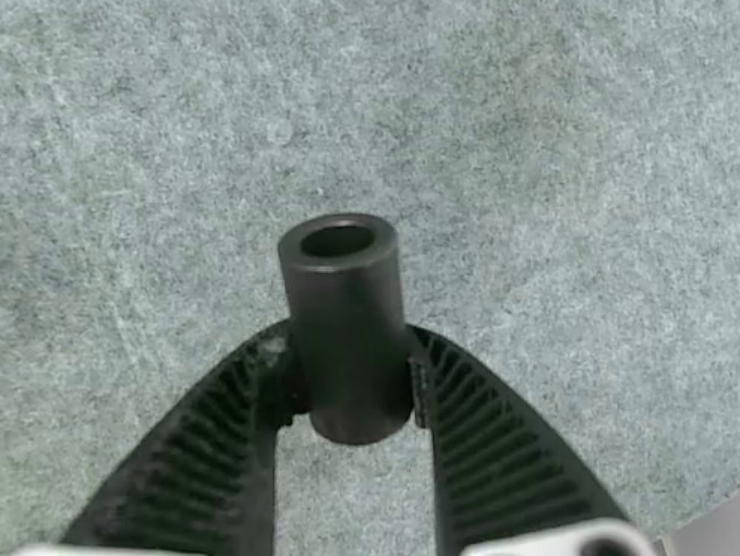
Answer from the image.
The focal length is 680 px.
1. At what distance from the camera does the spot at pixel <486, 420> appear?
4.2 inches
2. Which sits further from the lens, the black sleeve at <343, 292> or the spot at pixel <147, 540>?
the black sleeve at <343, 292>
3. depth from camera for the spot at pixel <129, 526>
3.4 inches
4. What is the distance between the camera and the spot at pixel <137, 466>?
3.7 inches
